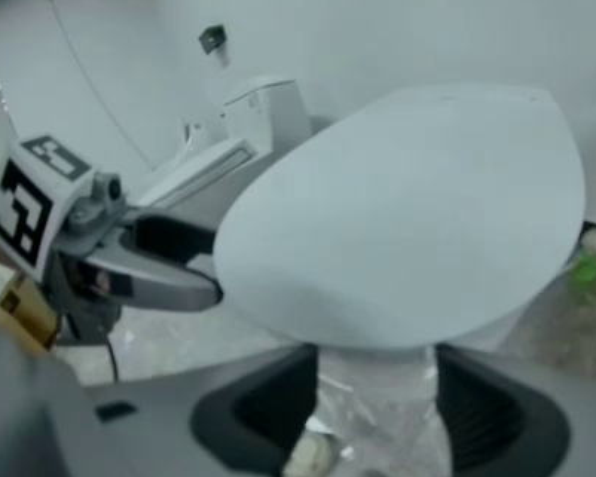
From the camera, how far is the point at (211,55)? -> 54 inches or so.
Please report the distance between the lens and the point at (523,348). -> Close to 13 inches.
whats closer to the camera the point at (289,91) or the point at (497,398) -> It looks like the point at (497,398) is nearer.
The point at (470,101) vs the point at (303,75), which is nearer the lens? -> The point at (470,101) is nearer.
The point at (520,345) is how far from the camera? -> About 13 inches from the camera.
